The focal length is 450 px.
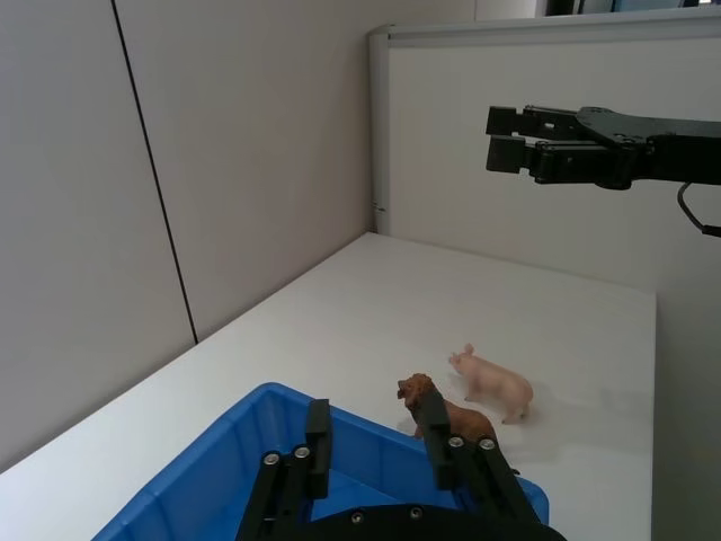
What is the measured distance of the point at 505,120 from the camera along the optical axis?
30.5cm

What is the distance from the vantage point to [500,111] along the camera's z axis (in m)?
0.30

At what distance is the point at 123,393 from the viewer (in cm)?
47.9

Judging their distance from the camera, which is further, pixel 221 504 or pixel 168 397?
pixel 168 397

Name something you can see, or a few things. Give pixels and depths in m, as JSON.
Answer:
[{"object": "lion", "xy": [469, 424], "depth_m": 0.366}]

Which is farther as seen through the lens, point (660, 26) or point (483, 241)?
point (483, 241)

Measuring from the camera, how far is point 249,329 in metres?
0.57

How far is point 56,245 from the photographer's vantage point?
1.280 feet

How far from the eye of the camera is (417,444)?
32.1 cm

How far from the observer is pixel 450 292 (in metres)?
0.65

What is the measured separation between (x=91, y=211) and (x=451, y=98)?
1.682ft

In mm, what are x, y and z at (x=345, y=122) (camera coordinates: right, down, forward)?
(-27, -228, 714)

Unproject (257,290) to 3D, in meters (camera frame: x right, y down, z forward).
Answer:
(-0.149, 0.037, 0.630)

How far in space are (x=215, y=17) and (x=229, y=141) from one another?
0.432ft

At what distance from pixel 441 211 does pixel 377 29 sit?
309mm

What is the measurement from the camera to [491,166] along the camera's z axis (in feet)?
0.78

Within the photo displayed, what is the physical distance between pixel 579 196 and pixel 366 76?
0.39 m

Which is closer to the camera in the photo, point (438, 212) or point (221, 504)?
point (221, 504)
